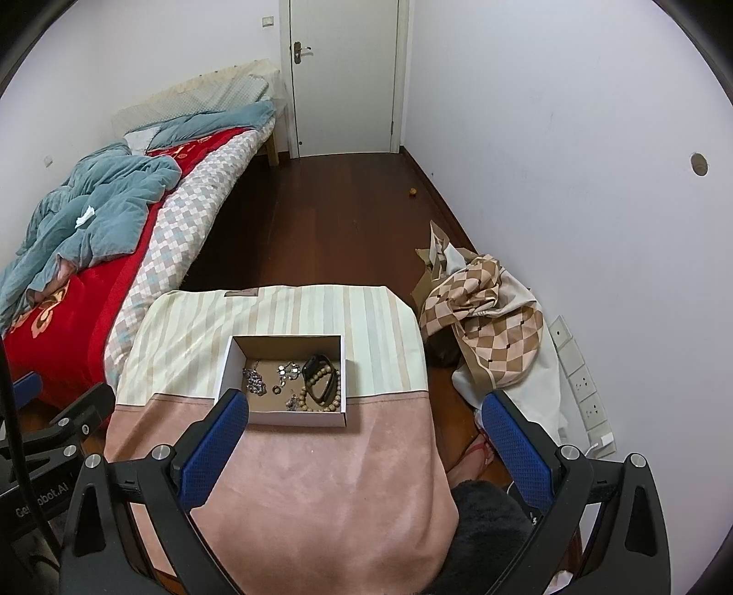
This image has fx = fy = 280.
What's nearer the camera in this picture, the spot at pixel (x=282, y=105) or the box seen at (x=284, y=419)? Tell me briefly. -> Going with the box seen at (x=284, y=419).
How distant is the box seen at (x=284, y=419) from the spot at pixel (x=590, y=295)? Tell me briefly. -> approx 764 millimetres
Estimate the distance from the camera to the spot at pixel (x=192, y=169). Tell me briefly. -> Somewhere near 940 millimetres.
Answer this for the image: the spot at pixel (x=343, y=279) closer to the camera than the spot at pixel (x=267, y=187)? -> Yes
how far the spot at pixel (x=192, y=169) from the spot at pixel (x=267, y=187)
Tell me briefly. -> About 847 millimetres apart.
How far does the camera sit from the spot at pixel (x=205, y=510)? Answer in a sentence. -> I'd estimate 289 millimetres.
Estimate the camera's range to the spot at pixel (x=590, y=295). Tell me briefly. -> Somewhere near 574 millimetres.
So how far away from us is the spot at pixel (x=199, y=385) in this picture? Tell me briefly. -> 417 millimetres from the camera.
